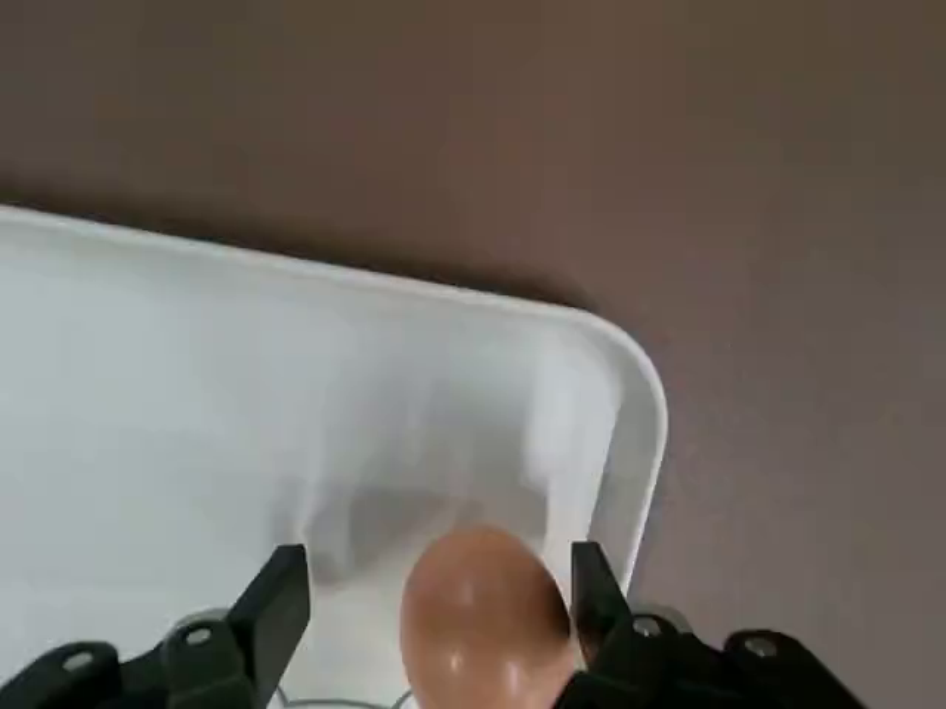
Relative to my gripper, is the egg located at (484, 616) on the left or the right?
Right, judging by the image.
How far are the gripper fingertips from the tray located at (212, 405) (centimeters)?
About 7.4 centimeters.
